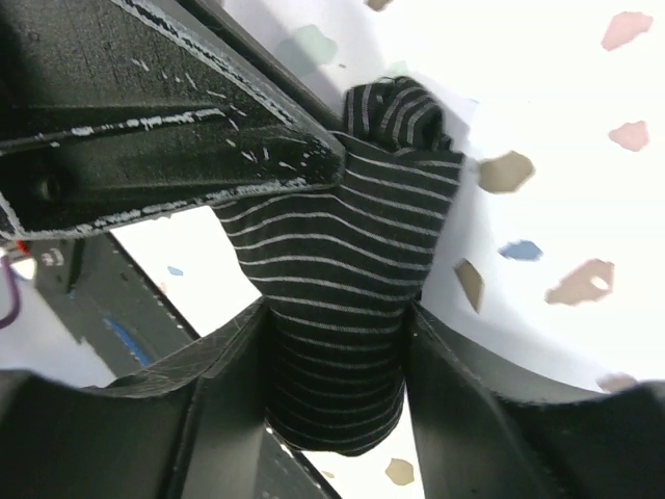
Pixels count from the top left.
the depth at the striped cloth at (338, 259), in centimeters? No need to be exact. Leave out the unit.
11
